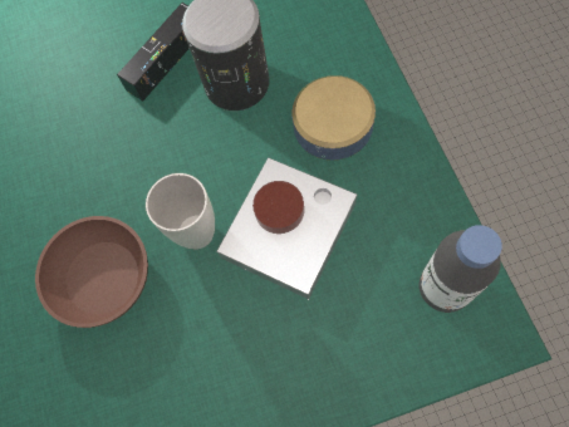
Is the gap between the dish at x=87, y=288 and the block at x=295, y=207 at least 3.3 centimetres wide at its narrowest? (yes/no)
yes
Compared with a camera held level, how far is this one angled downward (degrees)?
68
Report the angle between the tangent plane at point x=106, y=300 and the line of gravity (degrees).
90
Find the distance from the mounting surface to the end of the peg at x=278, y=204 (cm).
1.7
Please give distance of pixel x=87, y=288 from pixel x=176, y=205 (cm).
12.6
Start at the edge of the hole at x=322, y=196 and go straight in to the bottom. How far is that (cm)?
0.9
